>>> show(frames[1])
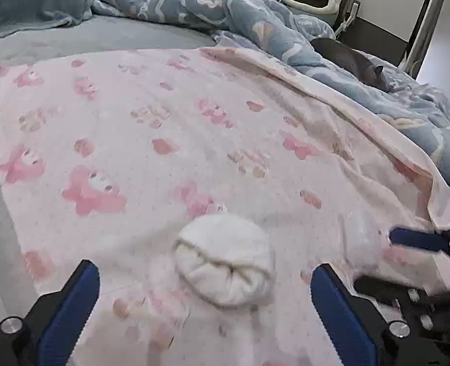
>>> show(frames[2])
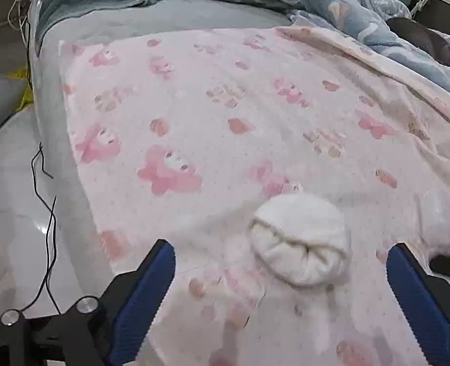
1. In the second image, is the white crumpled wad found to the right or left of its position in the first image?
right
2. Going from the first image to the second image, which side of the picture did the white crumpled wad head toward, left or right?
right
